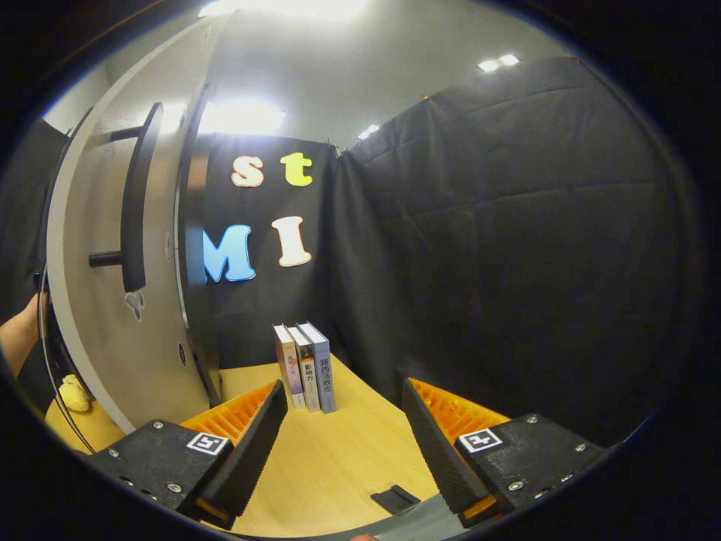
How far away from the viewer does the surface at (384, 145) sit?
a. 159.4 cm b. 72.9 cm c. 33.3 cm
c
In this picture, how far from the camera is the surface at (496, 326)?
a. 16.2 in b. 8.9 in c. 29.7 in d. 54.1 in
b
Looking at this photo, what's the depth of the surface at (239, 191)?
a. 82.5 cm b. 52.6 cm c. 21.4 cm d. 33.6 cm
d
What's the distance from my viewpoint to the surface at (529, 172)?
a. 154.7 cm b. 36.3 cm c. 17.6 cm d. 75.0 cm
c
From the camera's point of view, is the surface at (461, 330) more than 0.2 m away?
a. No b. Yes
b
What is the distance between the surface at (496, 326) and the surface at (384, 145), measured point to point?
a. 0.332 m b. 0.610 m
a
